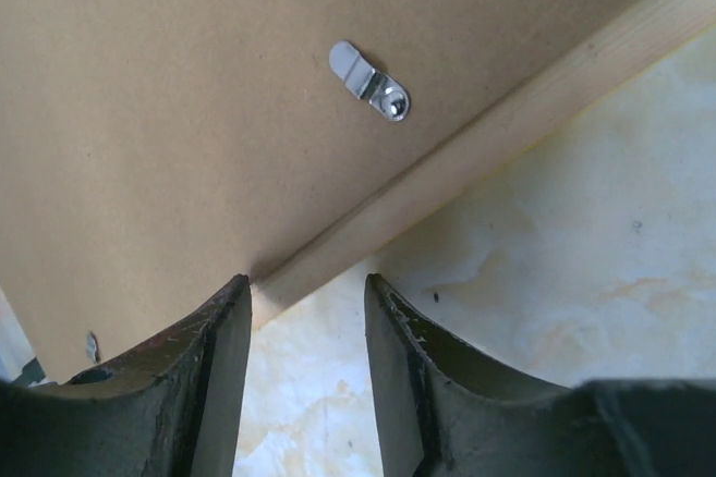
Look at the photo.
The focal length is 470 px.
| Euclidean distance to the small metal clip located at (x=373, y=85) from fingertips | 2.5 in. |
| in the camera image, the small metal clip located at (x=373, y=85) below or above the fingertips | Above. |
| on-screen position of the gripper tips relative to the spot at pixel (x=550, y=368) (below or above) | Above. |
